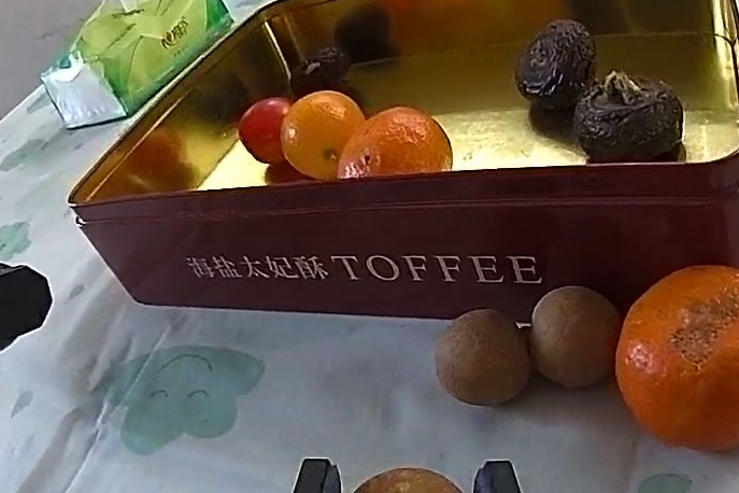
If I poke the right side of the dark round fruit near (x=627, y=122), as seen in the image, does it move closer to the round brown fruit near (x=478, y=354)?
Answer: yes
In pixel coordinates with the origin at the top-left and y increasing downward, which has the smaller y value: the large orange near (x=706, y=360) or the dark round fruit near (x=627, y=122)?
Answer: the dark round fruit
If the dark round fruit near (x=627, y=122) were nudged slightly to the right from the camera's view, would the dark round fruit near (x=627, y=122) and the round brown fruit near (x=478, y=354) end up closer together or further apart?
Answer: further apart
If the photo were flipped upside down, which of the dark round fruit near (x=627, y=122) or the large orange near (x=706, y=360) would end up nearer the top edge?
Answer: the large orange
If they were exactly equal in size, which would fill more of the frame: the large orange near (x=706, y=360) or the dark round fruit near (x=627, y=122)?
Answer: the large orange
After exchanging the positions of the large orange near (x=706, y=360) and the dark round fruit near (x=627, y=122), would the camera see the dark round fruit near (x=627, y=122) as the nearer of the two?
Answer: yes
